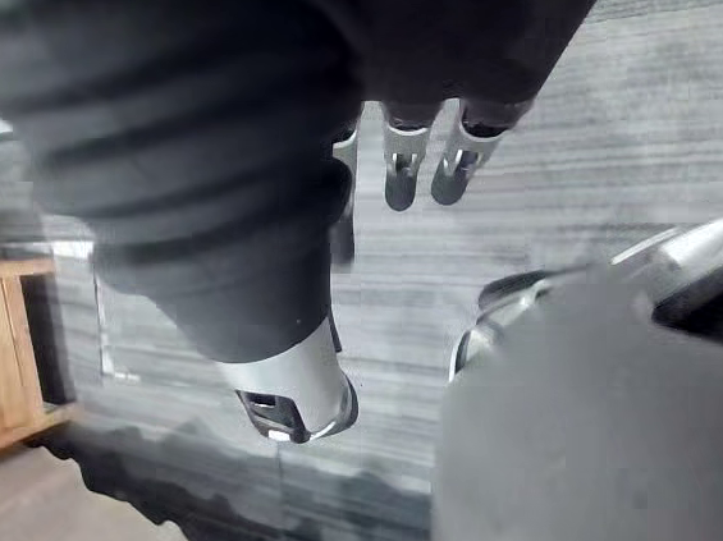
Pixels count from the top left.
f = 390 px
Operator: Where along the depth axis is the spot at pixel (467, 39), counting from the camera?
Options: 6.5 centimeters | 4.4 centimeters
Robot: 6.5 centimeters
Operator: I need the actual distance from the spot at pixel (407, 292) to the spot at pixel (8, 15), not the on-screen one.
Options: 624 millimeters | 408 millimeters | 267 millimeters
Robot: 624 millimeters
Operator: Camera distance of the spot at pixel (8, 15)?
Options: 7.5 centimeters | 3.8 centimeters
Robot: 3.8 centimeters
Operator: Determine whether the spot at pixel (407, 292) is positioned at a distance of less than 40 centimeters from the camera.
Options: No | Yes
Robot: No
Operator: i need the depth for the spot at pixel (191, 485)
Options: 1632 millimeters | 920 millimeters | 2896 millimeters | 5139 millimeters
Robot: 920 millimeters
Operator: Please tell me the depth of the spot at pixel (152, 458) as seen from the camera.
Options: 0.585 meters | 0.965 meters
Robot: 0.965 meters
